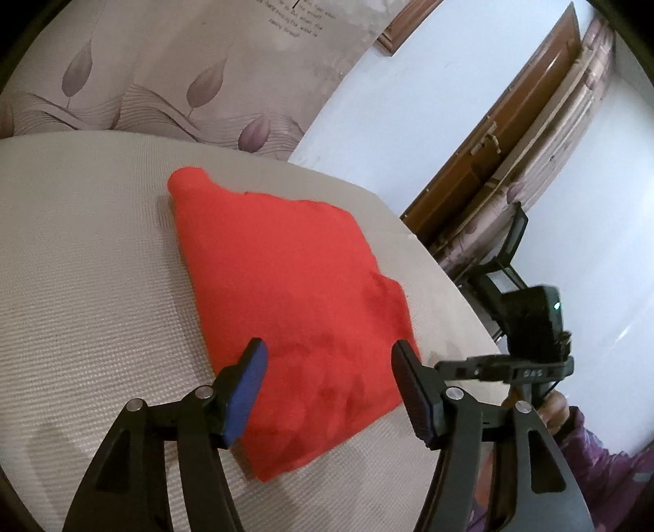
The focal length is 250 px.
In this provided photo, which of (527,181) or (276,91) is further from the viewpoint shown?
(527,181)

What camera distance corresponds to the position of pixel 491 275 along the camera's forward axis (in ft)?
4.640

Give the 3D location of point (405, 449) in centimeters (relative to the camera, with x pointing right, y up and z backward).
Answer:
(7.0, -15.5, -18.3)

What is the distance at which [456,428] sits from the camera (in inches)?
2.27

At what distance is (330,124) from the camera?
1.518 feet

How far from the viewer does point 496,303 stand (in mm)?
1107

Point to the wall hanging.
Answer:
(172, 78)

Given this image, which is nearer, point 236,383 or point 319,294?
point 236,383

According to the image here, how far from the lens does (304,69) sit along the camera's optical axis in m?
0.326

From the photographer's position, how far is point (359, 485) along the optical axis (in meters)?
0.138

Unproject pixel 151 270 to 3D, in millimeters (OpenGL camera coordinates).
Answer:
(-142, 6, -167)

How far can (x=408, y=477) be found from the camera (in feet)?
0.526

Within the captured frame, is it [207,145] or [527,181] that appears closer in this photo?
[207,145]

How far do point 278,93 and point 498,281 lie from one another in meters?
1.624

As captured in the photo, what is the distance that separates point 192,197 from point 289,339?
0.155 m

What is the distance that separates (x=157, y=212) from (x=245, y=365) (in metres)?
0.206

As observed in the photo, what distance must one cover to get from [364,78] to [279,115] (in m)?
0.194

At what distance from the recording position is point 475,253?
1172mm
